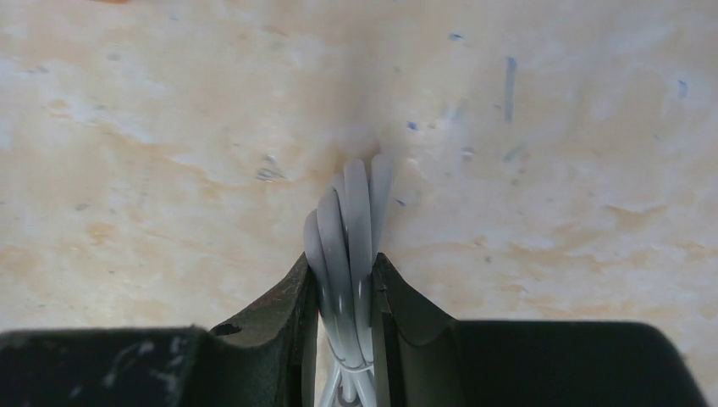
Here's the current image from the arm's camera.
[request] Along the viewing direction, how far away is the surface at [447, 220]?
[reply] About 6.5 inches.
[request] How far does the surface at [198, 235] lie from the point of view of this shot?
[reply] The surface at [198, 235] sits about 6.7 inches away.
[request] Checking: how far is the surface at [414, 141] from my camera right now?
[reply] The surface at [414, 141] sits about 5.8 inches away.
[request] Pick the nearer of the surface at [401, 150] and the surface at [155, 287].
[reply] The surface at [401, 150], it seems.
